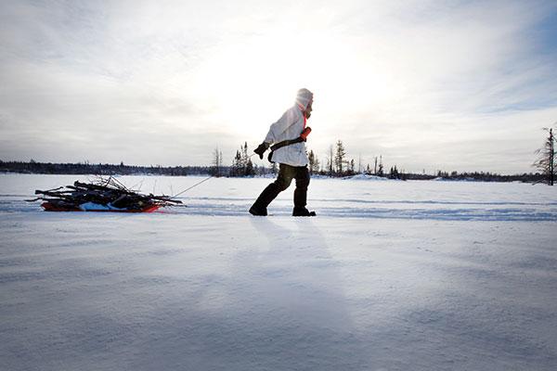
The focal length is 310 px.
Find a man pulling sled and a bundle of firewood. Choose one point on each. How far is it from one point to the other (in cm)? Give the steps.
Man pulling sled: pixel (288, 156), depth ≈ 419.6 cm
Bundle of firewood: pixel (101, 198), depth ≈ 433.5 cm
Difference across the image ≈ 266.4 cm
Depth difference = 433.5 − 419.6 = 13.9 cm
Distance = √(difference across the image² + depth difference²) = √(266.4² + 13.9²) = 266.8 cm
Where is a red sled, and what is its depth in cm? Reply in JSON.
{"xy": [78, 209], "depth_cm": 409.8}
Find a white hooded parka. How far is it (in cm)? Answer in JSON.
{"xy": [291, 133], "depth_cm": 425.2}
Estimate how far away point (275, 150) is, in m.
4.275
